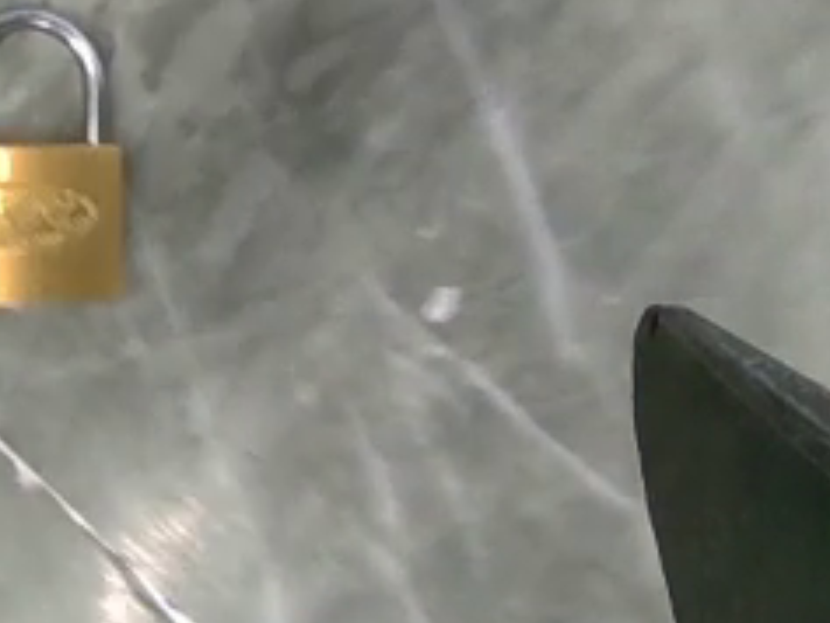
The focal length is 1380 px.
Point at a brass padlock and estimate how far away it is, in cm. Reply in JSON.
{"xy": [26, 215], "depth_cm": 26.2}
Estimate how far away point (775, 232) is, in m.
0.305
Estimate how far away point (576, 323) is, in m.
0.297
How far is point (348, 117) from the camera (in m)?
0.286
